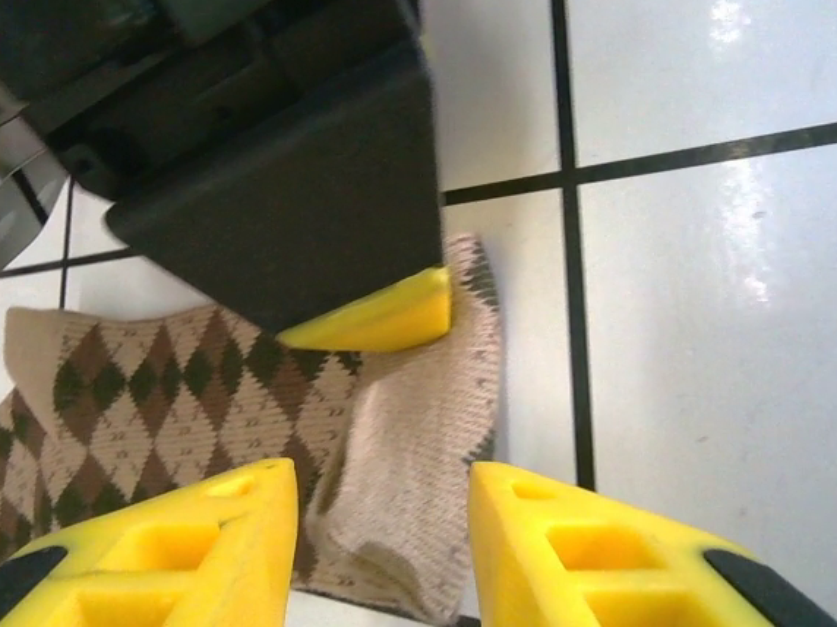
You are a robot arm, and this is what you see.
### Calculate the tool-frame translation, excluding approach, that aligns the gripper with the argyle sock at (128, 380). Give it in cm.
8.4 to the left, 4.3 down

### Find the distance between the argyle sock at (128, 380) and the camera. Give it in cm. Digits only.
19.2

